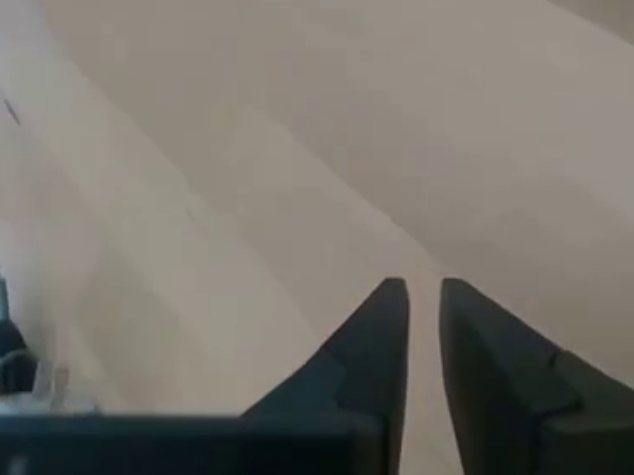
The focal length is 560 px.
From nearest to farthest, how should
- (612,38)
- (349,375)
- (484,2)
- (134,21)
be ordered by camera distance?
(349,375), (612,38), (484,2), (134,21)

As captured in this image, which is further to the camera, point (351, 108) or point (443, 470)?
point (351, 108)

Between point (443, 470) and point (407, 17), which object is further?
point (407, 17)

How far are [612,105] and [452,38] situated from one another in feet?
0.20

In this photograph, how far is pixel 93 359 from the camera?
0.27m

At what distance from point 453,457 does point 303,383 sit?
126mm

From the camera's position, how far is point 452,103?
7.37 inches

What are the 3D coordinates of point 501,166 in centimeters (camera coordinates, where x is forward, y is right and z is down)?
(17.5, 6.0, -2.3)

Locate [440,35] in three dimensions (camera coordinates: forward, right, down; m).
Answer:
(0.193, 0.044, -0.072)

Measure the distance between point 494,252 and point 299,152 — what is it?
0.09 metres

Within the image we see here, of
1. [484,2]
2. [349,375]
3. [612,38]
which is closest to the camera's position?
[349,375]

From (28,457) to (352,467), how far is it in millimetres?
20

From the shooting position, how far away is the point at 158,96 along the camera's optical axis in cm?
26.5

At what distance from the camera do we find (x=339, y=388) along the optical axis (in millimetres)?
65

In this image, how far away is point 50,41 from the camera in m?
0.32

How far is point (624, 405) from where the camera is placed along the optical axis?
0.06m

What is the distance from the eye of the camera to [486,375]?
3.12 inches

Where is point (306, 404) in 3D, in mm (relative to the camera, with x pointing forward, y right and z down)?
(62, -1, 18)

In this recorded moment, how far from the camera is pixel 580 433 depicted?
2.13 inches

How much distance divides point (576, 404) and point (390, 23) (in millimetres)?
175

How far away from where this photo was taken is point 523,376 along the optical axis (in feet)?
0.22

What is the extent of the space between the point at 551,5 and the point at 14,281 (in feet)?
0.93

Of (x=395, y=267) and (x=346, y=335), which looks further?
(x=395, y=267)
